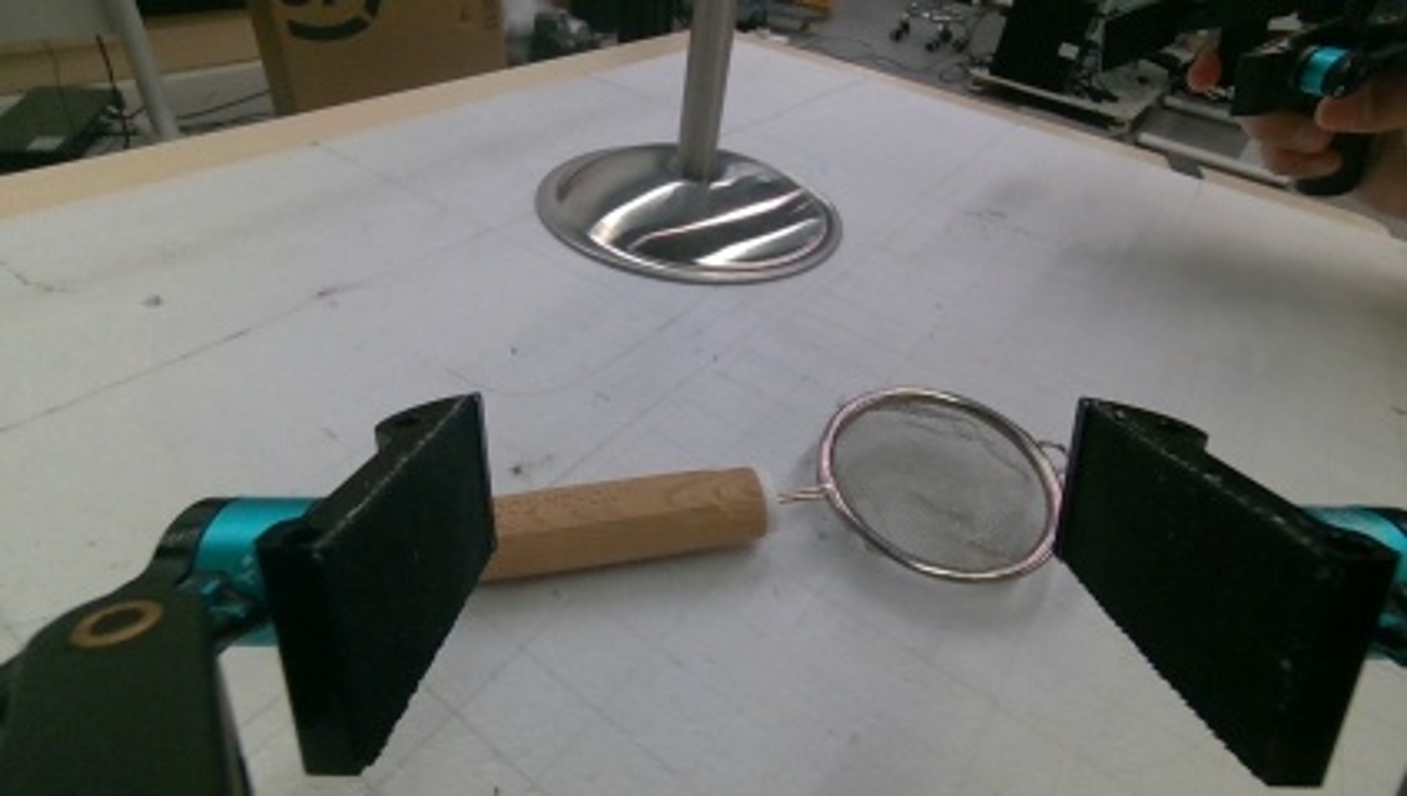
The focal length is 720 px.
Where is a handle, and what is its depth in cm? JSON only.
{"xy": [608, 522], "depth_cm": 17.9}
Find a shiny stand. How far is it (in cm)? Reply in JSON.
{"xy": [681, 210], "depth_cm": 34.2}
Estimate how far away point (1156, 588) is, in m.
0.085
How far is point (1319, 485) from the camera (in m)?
0.251
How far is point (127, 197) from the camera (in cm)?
30.6
